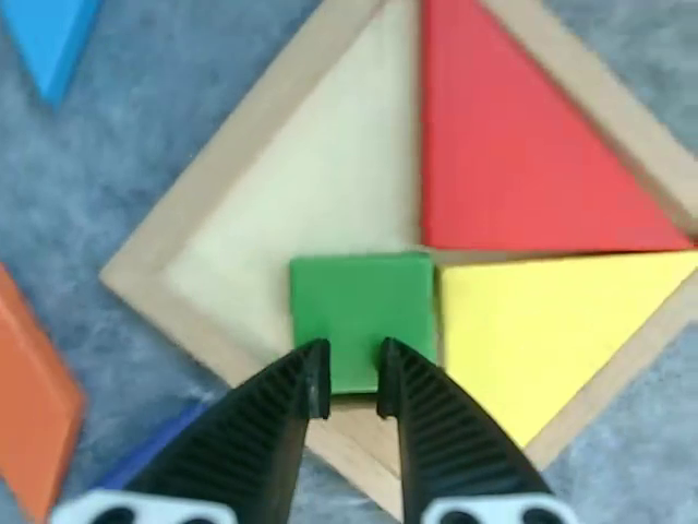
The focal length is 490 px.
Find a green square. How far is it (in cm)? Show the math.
Pixel: (362, 312)
Edge pixels: (292, 327), (435, 321)
Size in the image = √((435 − 292)² + (327 − 321)²) = 143 px
Physical size ≈ 3.6 cm
Depth = focal length × physical size ÷ size in the image = 490 × 3.6 ÷ 143 = 12.3 cm
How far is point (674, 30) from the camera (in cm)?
12.7
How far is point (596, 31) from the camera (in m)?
0.126
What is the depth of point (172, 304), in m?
0.121
